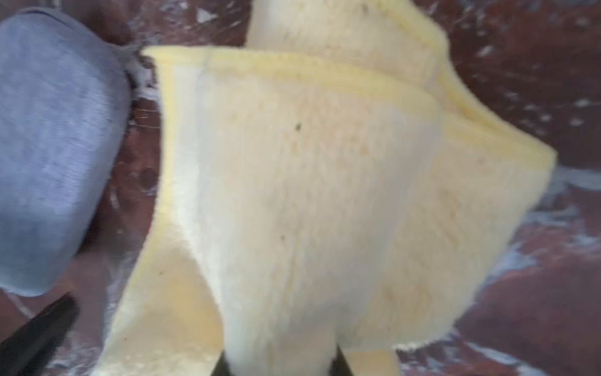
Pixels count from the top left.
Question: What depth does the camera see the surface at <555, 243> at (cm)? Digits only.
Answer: 12.1

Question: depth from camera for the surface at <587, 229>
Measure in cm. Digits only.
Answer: 11.6

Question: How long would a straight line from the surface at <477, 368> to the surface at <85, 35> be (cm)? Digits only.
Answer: 20.4

